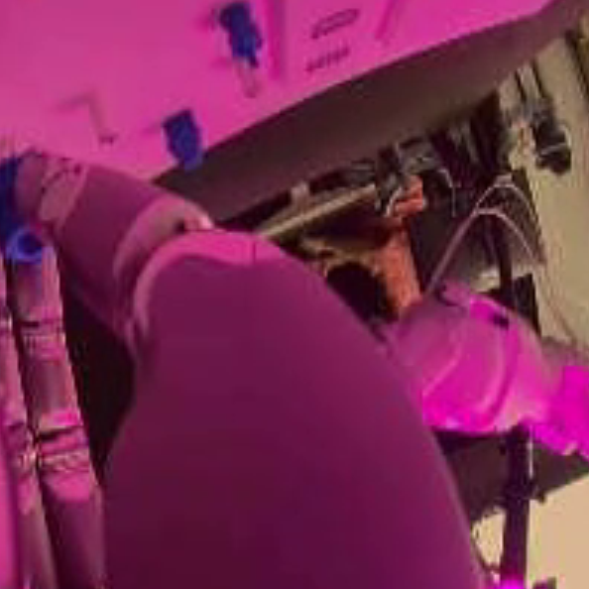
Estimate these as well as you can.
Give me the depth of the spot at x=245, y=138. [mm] The depth of the spot at x=245, y=138 is 345 millimeters.
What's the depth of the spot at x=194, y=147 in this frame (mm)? In camera coordinates, the spot at x=194, y=147 has a depth of 240 millimeters.
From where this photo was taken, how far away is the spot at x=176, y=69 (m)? The distance between the lens and the spot at x=176, y=69 is 0.184 meters.
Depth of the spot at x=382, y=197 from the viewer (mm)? The range from the camera to the spot at x=382, y=197 is 1578 millimeters.
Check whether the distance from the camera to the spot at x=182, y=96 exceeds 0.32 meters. No
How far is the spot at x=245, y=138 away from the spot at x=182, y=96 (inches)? The straight-line distance between the spot at x=245, y=138 and the spot at x=182, y=96 is 5.3 inches.
